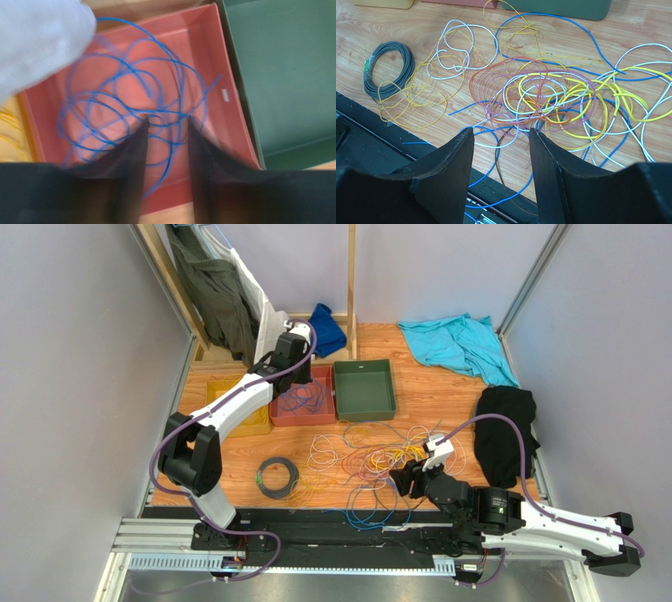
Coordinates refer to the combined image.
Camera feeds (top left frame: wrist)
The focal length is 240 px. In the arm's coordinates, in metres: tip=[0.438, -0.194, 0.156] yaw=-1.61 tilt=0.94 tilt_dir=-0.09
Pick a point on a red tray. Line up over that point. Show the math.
Red tray: pixel (190, 34)
Going straight down, the gripper lands at: (160, 115)
Gap right in the picture ≈ 0.034 m
Gap up in the picture ≈ 0.097 m
Picture right, in the arm's axes = (cos(yaw), sin(yaw)) = (cos(-1.61), sin(-1.61)) = (-0.039, -0.999)
Picture up, in the arm's axes = (-sin(yaw), cos(yaw)) = (0.999, -0.039)
Move = gap right · picture right + gap up · picture up = 0.034 · (-0.039, -0.999) + 0.097 · (0.999, -0.039) = (0.096, -0.038) m
New position = tip + move = (0.438, -0.194) + (0.096, -0.038) = (0.534, -0.232) m
Length of the move = √(0.096² + (-0.038)²) = 0.103 m
Already lined up (within 0.02 m)? 0.103 ≥ 0.02, so no
